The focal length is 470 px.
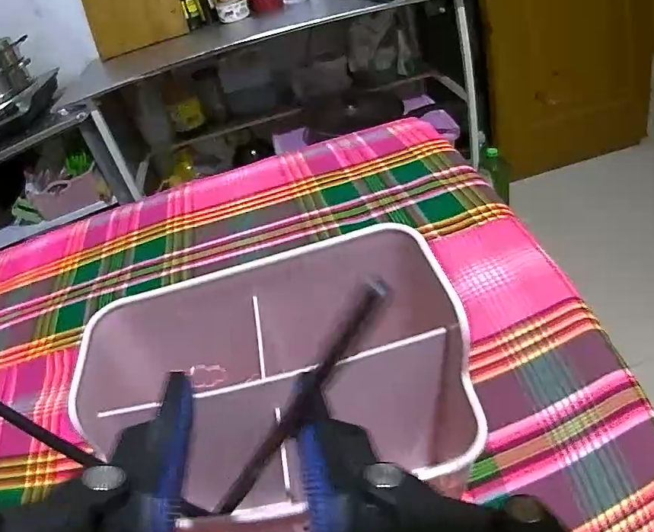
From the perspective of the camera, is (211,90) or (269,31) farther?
(211,90)

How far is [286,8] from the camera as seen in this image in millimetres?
1244

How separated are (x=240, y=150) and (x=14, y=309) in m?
1.24

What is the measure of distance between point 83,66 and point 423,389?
1620 mm

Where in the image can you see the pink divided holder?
(280, 362)

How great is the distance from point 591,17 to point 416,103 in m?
0.73

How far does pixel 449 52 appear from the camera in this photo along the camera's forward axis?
4.468 feet

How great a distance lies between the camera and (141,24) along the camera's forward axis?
125.8 cm

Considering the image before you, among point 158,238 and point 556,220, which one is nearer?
point 158,238

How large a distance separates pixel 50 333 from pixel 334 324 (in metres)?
0.32

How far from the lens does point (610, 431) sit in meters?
0.23

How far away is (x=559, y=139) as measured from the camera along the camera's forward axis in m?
1.51

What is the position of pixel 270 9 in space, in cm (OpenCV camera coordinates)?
(-14.0, -77.1, 125.6)

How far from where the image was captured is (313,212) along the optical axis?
463 mm

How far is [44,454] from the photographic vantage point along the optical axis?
291 millimetres

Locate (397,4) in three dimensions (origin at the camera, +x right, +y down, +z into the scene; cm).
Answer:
(19.7, -62.7, 100.6)

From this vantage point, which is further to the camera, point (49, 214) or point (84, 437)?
point (49, 214)

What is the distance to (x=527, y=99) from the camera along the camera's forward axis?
1377 millimetres
